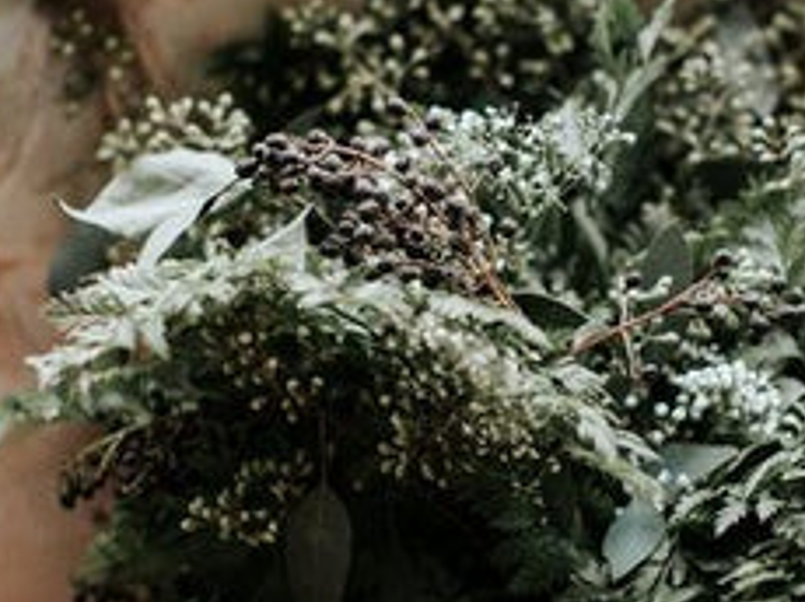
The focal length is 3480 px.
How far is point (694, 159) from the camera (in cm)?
114.0
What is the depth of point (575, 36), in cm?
117.8
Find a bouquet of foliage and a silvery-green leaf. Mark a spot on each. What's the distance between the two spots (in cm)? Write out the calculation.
Bouquet of foliage: pixel (530, 428), depth: about 102.4 cm
Silvery-green leaf: pixel (159, 197), depth: about 106.5 cm
Gap across the image: about 13.3 cm
Depth gap = 106.5 - 102.4 = 4.1 cm
Total distance = sqrt(gap across the image^2 + depth gap^2) = sqrt(13.3^2 + 4.1^2) = 13.9 cm
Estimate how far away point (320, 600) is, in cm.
108.9
